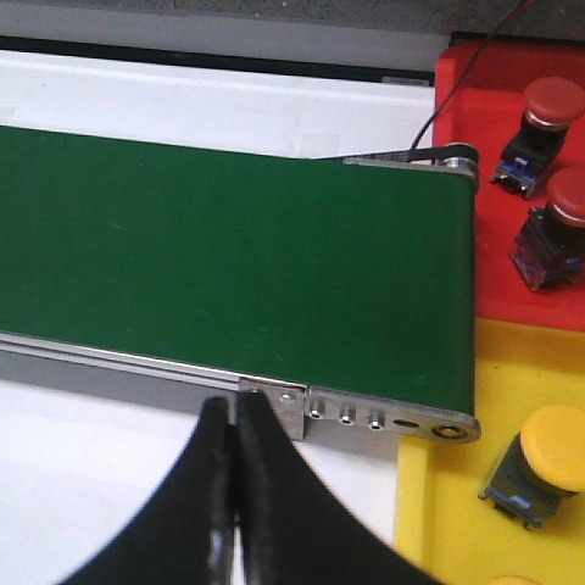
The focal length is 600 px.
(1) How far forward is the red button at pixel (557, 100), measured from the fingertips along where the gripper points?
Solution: 11.4 inches
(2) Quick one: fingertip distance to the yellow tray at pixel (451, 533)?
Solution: 9.6 inches
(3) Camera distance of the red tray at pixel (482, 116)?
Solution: 18.8 inches
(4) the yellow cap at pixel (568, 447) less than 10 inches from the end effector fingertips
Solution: yes
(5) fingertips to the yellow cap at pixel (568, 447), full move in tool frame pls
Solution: 5.5 inches right / 3.4 inches down / 4.6 inches forward
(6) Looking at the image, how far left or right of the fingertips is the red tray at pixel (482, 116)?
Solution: 7.6 inches right
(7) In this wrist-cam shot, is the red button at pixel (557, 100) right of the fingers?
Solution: yes
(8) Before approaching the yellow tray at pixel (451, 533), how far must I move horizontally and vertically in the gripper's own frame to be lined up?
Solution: 4.3 inches right / 6.3 inches down
